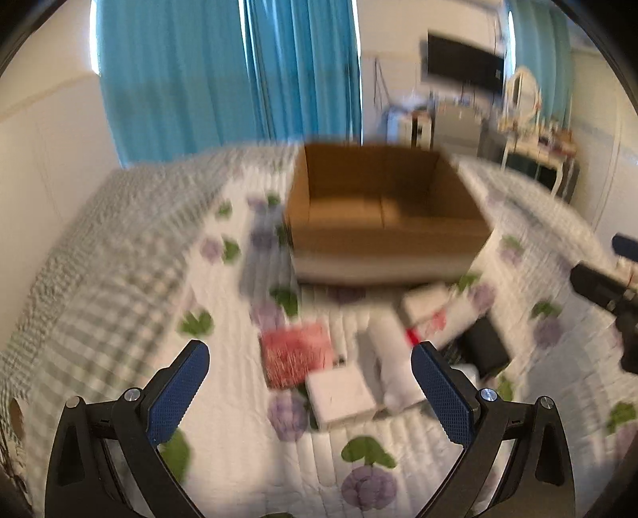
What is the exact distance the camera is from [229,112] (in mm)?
1390

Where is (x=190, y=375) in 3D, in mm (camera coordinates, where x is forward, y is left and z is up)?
(86, 49, -42)

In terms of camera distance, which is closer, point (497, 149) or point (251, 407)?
point (251, 407)

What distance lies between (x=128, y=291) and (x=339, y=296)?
0.231m

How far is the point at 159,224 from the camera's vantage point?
26.6cm

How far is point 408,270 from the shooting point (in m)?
0.244

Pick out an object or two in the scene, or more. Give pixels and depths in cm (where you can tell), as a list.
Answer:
- cardboard box [383,215]
- white square box [341,393]: 18.7 cm

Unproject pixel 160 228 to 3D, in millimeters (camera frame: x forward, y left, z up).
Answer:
(253, 181, 53)

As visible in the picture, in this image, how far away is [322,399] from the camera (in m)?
0.183

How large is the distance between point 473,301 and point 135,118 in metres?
1.296

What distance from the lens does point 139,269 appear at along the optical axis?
204mm

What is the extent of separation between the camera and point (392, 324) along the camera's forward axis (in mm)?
237

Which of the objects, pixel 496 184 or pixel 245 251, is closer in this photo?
pixel 245 251

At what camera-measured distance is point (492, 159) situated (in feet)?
4.933

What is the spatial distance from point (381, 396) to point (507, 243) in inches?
12.29

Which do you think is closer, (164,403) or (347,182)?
(164,403)

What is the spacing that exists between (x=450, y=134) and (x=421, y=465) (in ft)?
6.397

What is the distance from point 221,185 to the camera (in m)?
0.413
